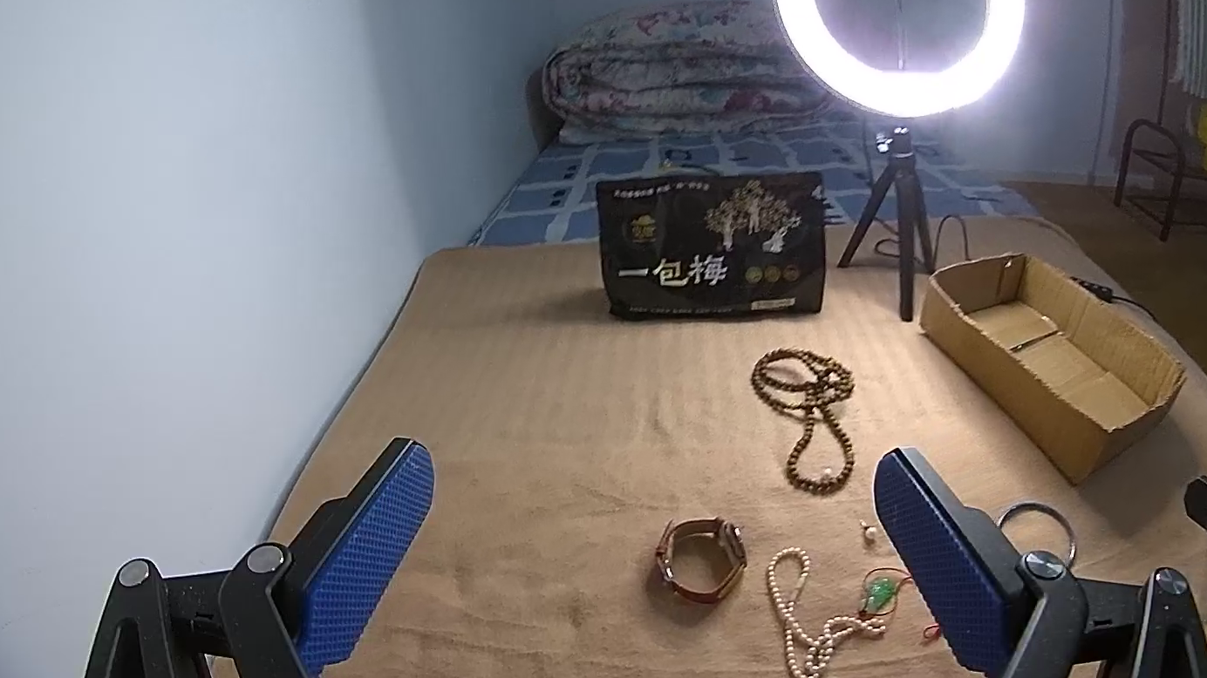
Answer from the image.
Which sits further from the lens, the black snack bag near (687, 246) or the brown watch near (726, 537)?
The black snack bag.
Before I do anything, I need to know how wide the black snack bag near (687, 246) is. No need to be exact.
15 cm.
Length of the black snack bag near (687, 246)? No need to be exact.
23 cm.
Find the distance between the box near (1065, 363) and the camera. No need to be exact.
43 cm.
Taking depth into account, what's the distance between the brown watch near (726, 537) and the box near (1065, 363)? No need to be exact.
40 cm.
